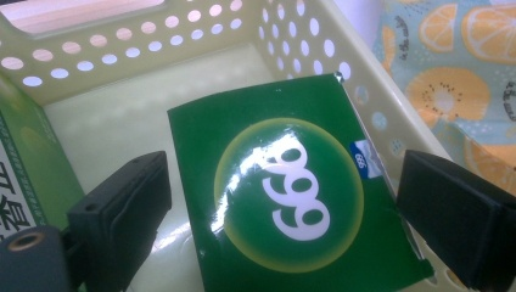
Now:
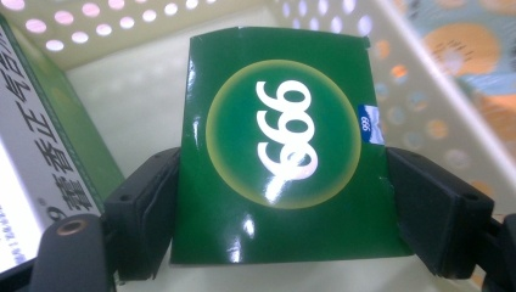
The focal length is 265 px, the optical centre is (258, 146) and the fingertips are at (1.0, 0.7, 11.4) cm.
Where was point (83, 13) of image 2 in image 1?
[63, 51]
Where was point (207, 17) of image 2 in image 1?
[194, 53]
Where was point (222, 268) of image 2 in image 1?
out of view
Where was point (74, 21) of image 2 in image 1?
[54, 58]
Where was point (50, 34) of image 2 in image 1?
[27, 71]
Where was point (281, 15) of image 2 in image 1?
[267, 52]
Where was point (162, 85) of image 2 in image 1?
[145, 121]
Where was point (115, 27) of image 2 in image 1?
[96, 63]
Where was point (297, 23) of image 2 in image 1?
[281, 62]
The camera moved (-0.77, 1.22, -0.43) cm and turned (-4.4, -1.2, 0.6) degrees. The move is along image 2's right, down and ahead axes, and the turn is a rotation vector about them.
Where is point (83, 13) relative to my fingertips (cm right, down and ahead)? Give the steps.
In image 1: (63, 51)
Lens distortion: small
Without the rotation = (63, 51) rotated by (4.4, 1.2, -0.6) degrees = (65, 31)
Shift in x = 65 − 83 = -18 px
Pixels from centre = 65 − 258 = -193 px
Depth = (focal length × move right − pixels from centre × move ahead) ÷ shift = (265 × (-0.77) − (-193) × (-0.43)) ÷ (-18) = (-204.05 − 82.99) ÷ (-18) = -287.04 ÷ (-18) = 15.9 cm
Right of the camera = (x − centre x) × depth ÷ focal length = (83 − 258) × 15.9 ÷ 265 = -10.5 cm
Down from the camera = (y − centre y) × depth ÷ focal length = (13 − 146) × 15.9 ÷ 265 = -8.0 cm
Offset = (right, down, depth) − fingertips = (-10.5, -8.0, 15.9) − (1.0, 0.7, 11.4) = (-11.5, -8.7, 4.5) cm
Would closing now pinch that exact spot? no
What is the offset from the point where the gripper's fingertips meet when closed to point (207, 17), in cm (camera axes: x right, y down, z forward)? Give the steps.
In image 1: (194, 53)
Lens distortion: small
Without the rotation = (194, 53) rotated by (4.4, 1.2, -0.6) degrees = (197, 31)
Shift in y = 31 − 17 = 14 px
Pixels from centre = 31 − 146 = -115 px
Depth = (focal length × move down − pixels from centre × move ahead) ÷ shift = (265 × 1.22 − (-115) × (-0.43)) ÷ 14 = (323.3 − 49.45) ÷ 14 = 273.85 ÷ 14 = 19.6 cm
Right of the camera = (x − centre x) × depth ÷ focal length = (207 − 258) × 19.6 ÷ 265 = -3.8 cm
Down from the camera = (y − centre y) × depth ÷ focal length = (17 − 146) × 19.6 ÷ 265 = -9.5 cm
Offset = (right, down, depth) − fingertips = (-3.8, -9.5, 19.6) − (1.0, 0.7, 11.4) = (-4.8, -10.2, 8.2) cm
Would closing now pinch that exact spot? no
